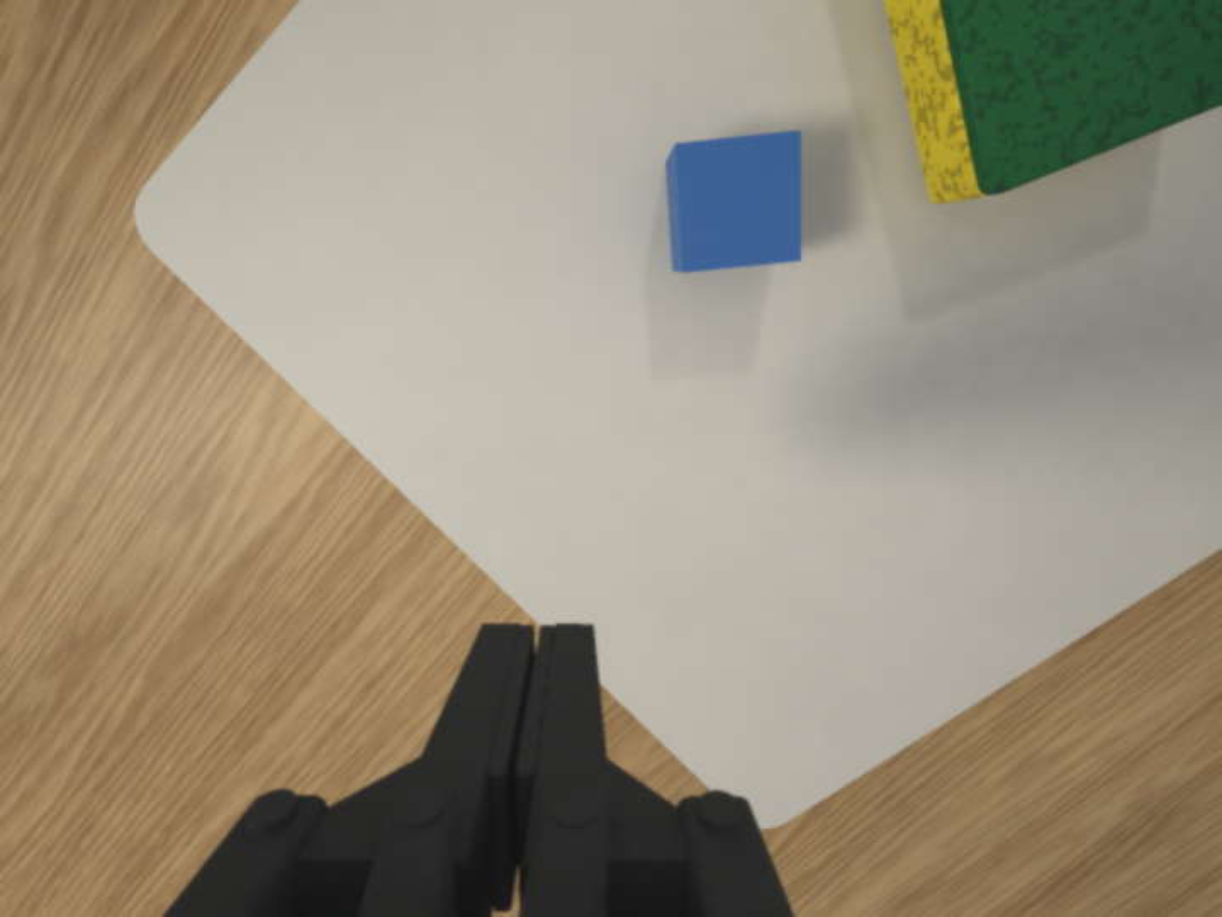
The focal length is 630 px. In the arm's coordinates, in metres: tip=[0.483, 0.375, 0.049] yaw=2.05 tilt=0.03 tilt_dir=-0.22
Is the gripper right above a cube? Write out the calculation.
Cube: at (735, 201)
Spot straight below the gripper: (575, 478)
Gap right in the picture ~ 0.041 m
Gap up in the picture ~ 0.083 m
Picture right, in the arm's axes = (cos(yaw), sin(yaw)) = (cos(2.05), sin(2.05)) = (-0.461, 0.887)
Picture up, in the arm's axes = (-sin(yaw), cos(yaw)) = (-0.887, -0.461)
Move = gap right * picture right + gap up * picture up = 0.041 * (-0.461, 0.887) + 0.083 * (-0.887, -0.461) = (-0.093, -0.002) m
Target = tip + move = (0.483, 0.375) + (-0.093, -0.002) = (0.390, 0.373) m
Distance to move = sqrt((-0.093)**2 + (-0.002)**2) = 0.093 m
Lined up (within 0.02 m)? 0.093 >= 0.02, so no
